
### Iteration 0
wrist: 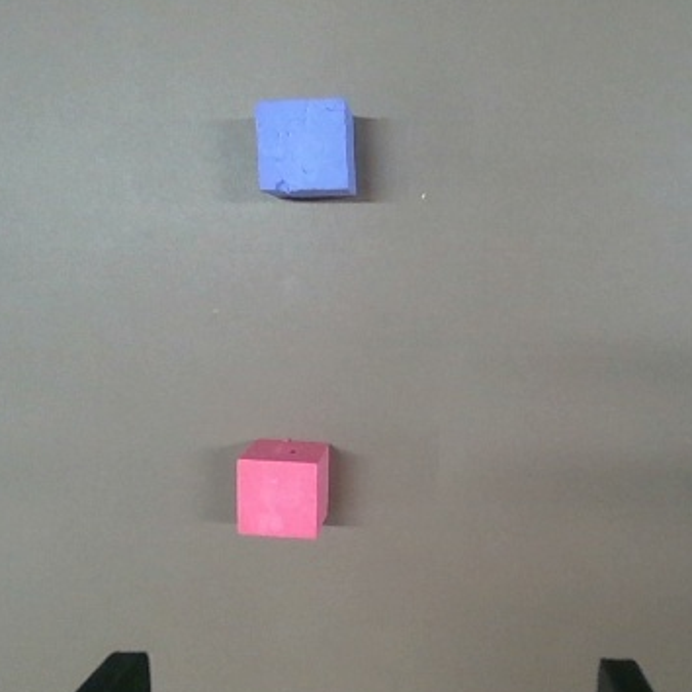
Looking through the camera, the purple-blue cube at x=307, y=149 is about 51.2 cm away.
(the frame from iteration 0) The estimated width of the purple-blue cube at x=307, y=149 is 6.6 cm.

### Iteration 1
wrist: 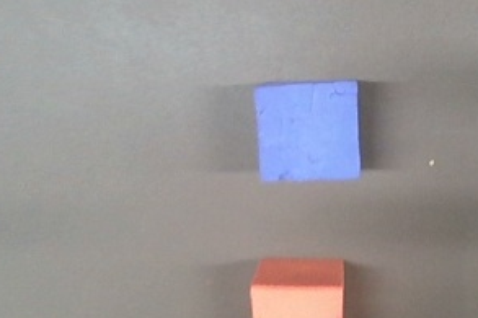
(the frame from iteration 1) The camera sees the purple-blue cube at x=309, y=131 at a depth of 38.3 cm.
